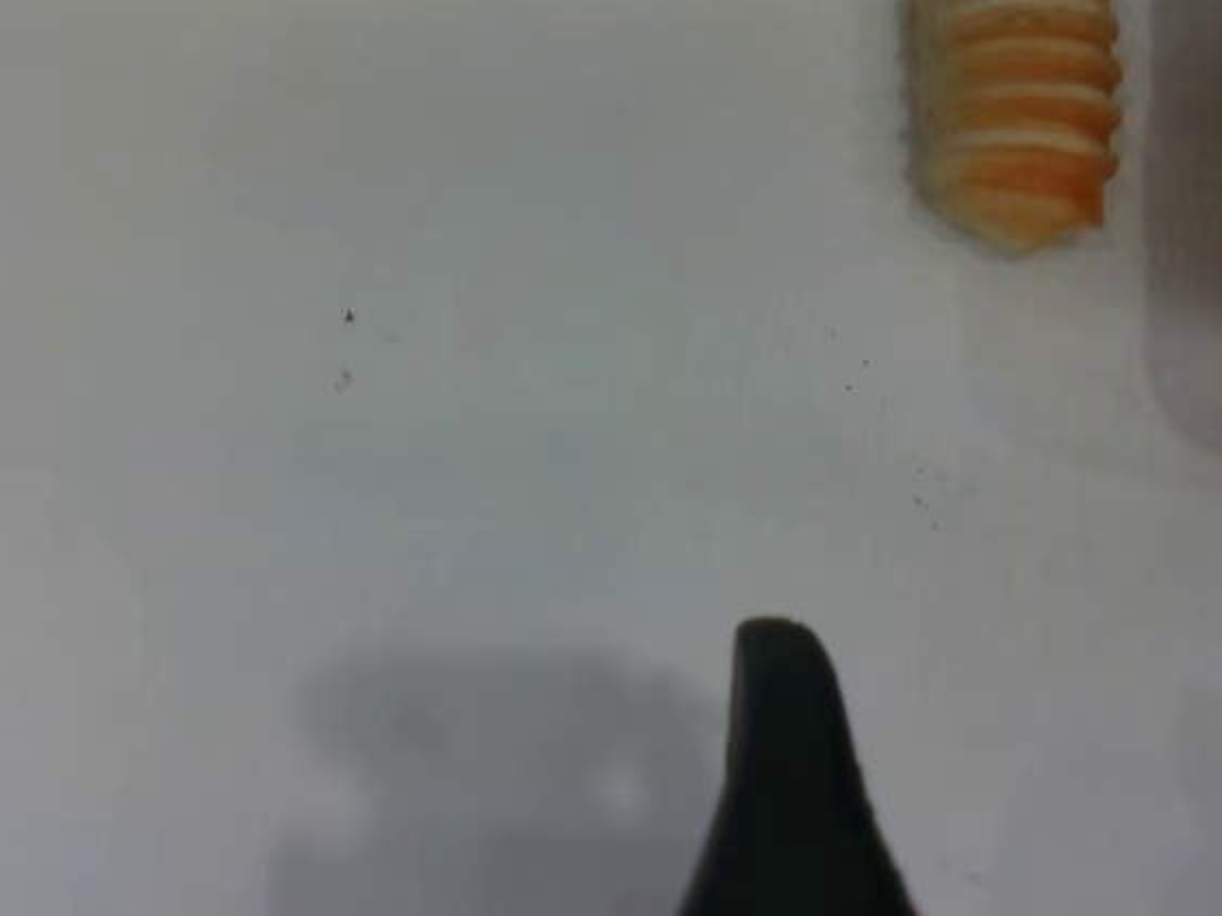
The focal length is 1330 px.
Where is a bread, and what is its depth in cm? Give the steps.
Location: (1012, 59)
Edges: (906, 64), (1118, 64)
Size in the image = 1118 - 906 = 212 px
Physical size ≈ 6.8 cm
Distance = focal length · physical size / size in the image = 1330 · 6.8 / 212 = 42.7 cm
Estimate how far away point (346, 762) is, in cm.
41.0
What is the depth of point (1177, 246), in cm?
44.7
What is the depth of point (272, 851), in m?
0.405
